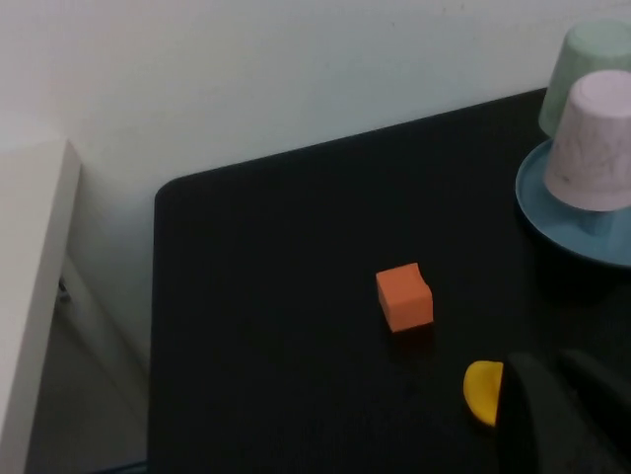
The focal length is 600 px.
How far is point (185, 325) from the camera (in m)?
0.561
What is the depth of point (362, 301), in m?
0.548
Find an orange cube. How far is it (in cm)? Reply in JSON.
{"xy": [404, 291], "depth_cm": 50.7}
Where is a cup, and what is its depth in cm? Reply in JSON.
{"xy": [588, 172], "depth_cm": 48.8}
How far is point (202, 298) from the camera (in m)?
0.583
